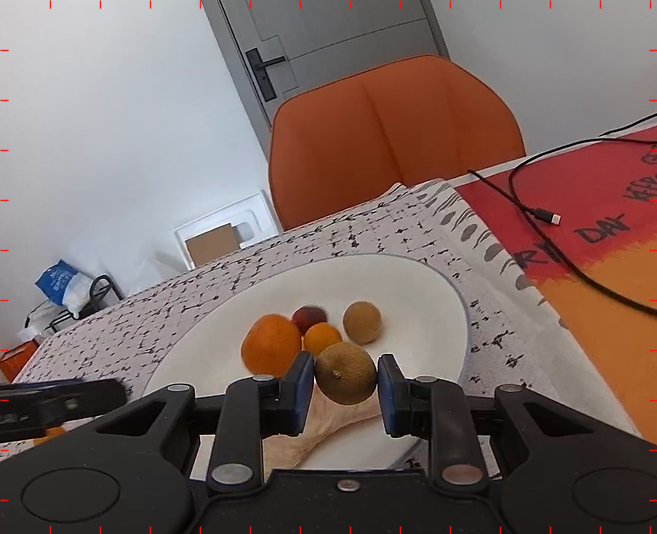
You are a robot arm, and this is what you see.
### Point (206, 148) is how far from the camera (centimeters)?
159.5 cm

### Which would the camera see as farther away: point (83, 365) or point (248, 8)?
point (248, 8)

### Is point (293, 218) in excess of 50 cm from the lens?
yep

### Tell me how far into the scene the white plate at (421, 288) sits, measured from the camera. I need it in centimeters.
23.1 cm

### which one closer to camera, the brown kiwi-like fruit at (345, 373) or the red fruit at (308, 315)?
the brown kiwi-like fruit

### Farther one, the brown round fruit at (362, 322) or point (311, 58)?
point (311, 58)

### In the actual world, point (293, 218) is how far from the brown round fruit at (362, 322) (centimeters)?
44.1 cm

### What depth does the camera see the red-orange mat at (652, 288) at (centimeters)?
18.9 cm

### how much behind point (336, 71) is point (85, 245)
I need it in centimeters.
27.7 cm

